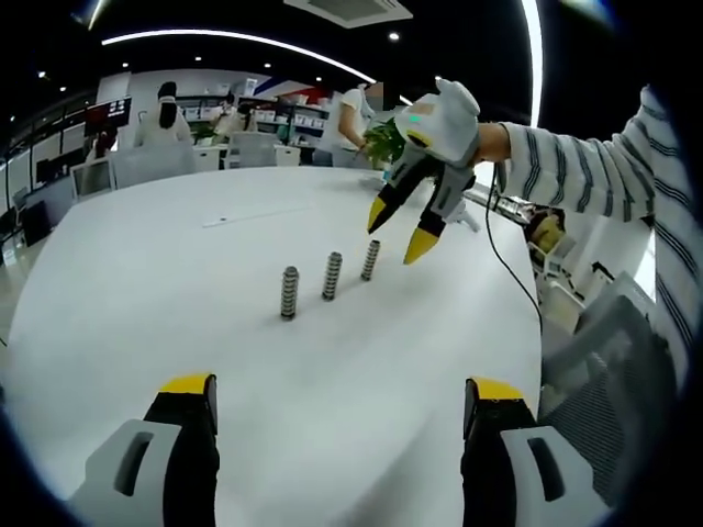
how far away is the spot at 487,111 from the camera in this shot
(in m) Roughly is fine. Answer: 3.61 meters
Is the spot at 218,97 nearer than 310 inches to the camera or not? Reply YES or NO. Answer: YES
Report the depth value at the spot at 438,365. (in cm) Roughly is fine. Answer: 22 centimeters
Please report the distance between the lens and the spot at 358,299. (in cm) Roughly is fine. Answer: 29 centimeters
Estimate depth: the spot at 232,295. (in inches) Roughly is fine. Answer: 10 inches
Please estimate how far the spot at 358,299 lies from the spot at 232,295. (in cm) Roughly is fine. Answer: 15 centimeters
